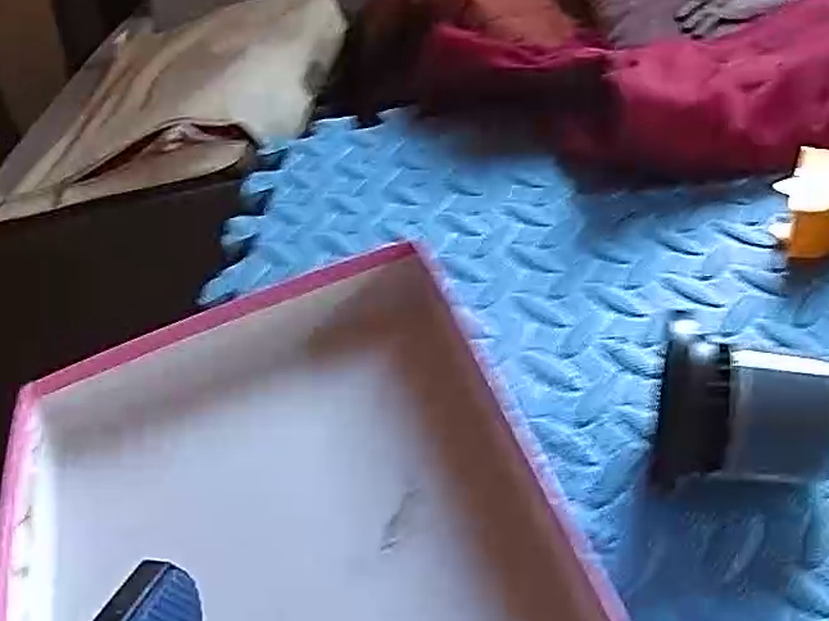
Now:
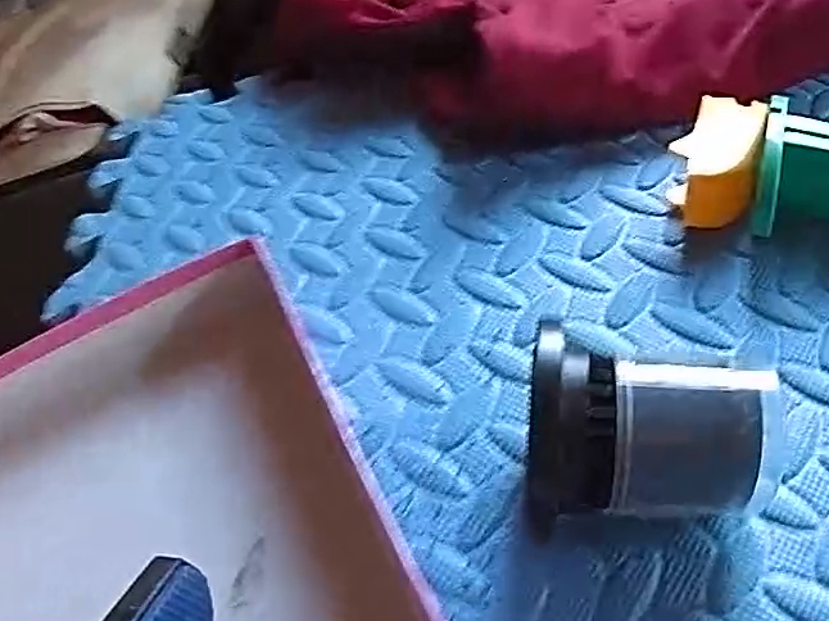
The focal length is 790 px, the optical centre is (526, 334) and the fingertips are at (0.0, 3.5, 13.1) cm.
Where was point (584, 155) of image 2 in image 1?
[701, 194]
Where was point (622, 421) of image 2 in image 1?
[736, 396]
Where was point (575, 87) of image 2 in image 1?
[695, 135]
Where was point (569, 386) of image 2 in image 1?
[695, 363]
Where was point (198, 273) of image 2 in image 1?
[361, 268]
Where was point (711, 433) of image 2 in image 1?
[809, 412]
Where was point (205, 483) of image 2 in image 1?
[360, 444]
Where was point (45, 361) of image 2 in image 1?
[213, 332]
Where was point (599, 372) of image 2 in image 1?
[719, 355]
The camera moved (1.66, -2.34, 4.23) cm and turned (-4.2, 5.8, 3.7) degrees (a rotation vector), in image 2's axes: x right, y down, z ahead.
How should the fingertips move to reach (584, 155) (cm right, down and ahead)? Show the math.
Match in image 1: (701, 194)
Lens distortion: too large to triangulate
Estimated depth ≈ 32.7 cm
Right of the camera = (x − centre x) × depth / focal length = (584 − 526) × 32.7 / 790 = 2.4 cm
Down from the camera = (y − centre y) × depth / focal length = (155 − 334) × 32.7 / 790 = -7.4 cm
From the fingertips = (right, down, depth) − fingertips = (2.4, -7.4, 32.7) − (0.0, 3.5, 13.1) = (2.4, -10.9, 19.6) cm
Between the fingers? no
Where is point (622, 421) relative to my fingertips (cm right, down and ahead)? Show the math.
Match in image 1: (736, 396)
Lens distortion: small
Corrected for the turn = (736, 396) rotated by (4.2, -5.8, -3.7) degrees = (654, 326)
Disparity in y = 326 − 421 = -95 px
Pixels from centre = 326 − 334 = -8 px
Depth = (focal length × move down − pixels from centre × move ahead) / disparity = (790 × (-2.34) − (-8) × 4.23) / (-95) = (-1848.6 − (-33.84)) / (-95) = -1814.76 / (-95) = 19.1 cm
Right of the camera = (x − centre x) × depth / focal length = (622 − 526) × 19.1 / 790 = 2.3 cm
Down from the camera = (y − centre y) × depth / focal length = (421 − 334) × 19.1 / 790 = 2.1 cm
From the fingertips = (right, down, depth) − fingertips = (2.3, 2.1, 19.1) − (0.0, 3.5, 13.1) = (2.3, -1.4, 6.0) cm
Between the fingers? no
